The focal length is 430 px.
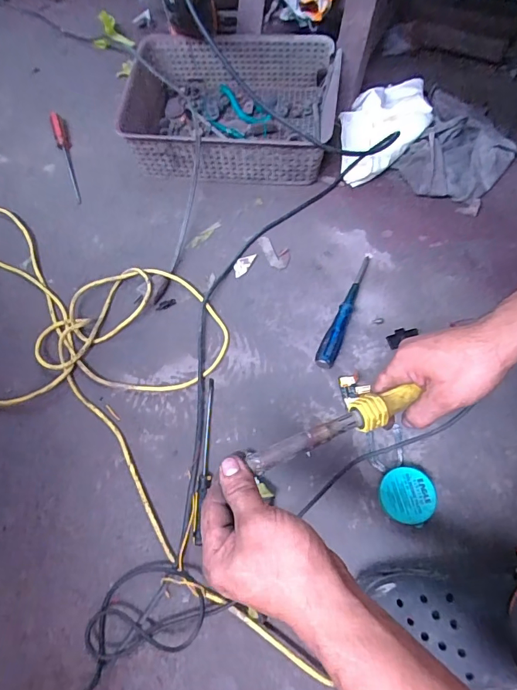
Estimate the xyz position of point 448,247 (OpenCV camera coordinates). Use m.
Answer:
(0.309, -0.158, 0.692)

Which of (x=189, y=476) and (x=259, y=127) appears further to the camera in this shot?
(x=259, y=127)

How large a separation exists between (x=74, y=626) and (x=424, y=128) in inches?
36.27

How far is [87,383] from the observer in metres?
0.60

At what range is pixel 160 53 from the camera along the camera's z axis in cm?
77.9

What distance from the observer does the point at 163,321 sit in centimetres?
64.5

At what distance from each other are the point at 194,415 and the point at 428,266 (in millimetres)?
435

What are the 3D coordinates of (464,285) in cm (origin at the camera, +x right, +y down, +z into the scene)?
(32.0, -9.3, 66.3)

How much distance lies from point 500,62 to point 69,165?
0.89m

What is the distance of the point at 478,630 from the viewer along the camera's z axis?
16.62 inches

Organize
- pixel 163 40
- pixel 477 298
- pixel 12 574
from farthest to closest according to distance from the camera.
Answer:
pixel 163 40
pixel 477 298
pixel 12 574

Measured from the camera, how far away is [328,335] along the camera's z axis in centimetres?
60.9

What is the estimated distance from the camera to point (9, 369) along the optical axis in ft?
2.02

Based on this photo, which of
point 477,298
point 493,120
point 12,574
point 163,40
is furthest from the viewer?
point 493,120

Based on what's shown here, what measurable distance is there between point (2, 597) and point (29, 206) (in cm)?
59.6

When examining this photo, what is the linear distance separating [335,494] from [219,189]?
1.749 ft

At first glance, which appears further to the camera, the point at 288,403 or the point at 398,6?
the point at 398,6

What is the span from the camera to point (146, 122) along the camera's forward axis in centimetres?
77.7

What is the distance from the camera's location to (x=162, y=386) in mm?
602

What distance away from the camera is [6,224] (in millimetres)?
712

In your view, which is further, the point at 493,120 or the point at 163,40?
the point at 493,120

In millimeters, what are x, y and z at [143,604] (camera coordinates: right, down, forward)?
(-133, 302, 496)

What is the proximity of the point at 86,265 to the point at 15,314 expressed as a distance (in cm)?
12.9
